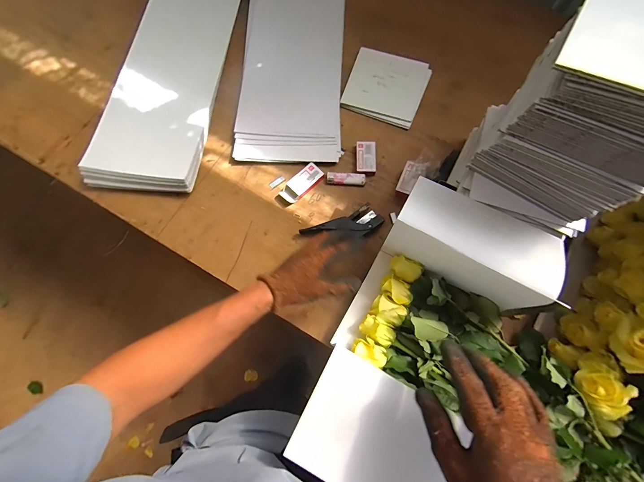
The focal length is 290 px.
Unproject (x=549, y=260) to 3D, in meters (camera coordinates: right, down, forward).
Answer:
(0.288, 0.025, 0.371)

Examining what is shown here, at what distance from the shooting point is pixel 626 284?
0.416m

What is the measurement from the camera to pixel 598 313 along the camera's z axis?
0.434 m

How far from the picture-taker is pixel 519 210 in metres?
0.423

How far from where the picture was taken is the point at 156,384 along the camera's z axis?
0.340 metres

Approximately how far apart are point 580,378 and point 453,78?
0.632 meters

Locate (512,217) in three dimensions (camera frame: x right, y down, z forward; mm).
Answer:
(274, -34, 421)

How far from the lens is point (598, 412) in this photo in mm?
386

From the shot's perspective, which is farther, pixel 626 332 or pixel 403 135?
pixel 403 135

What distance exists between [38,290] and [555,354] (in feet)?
7.106

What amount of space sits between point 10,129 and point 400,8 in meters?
0.950

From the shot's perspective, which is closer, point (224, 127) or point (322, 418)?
point (322, 418)

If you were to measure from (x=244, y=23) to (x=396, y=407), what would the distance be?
0.822 metres

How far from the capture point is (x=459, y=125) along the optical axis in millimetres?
620

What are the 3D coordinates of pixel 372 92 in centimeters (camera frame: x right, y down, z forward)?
(11.1, -32.6, 64.1)

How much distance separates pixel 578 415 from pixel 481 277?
0.687ft

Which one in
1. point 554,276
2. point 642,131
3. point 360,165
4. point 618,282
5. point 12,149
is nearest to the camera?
point 642,131

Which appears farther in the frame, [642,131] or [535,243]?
[535,243]

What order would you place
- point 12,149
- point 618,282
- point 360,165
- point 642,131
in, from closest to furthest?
point 642,131, point 618,282, point 360,165, point 12,149

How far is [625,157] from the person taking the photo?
30.3cm

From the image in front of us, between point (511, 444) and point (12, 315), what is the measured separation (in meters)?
2.177

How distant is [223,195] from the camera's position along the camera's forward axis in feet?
1.922

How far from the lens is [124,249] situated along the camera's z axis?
157.8cm
